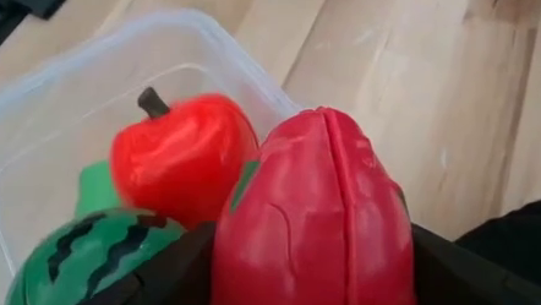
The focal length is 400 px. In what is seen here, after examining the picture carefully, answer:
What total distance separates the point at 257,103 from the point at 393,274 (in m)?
0.171

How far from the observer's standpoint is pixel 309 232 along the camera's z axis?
0.076 metres

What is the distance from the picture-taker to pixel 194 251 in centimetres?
8.3

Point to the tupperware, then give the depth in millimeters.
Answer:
(39, 148), 239 millimeters

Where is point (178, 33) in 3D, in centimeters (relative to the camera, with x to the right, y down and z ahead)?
(-6.2, -8.0, 27.1)

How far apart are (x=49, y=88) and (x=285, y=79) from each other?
15.4 cm

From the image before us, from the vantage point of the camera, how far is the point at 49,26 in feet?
0.938

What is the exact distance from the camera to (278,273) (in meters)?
0.074

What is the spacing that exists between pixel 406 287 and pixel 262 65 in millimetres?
194

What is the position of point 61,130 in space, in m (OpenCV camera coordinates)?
(-0.128, -0.013, 0.244)

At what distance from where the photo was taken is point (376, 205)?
0.081 metres

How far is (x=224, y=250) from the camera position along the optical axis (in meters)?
0.083

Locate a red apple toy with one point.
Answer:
(180, 153)

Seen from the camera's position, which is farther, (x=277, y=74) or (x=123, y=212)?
(x=277, y=74)

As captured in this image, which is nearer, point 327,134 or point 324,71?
point 327,134

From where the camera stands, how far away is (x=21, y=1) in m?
0.287

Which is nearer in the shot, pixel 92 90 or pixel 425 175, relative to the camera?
pixel 425 175

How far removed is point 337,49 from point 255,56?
0.053 meters

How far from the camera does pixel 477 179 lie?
208 millimetres
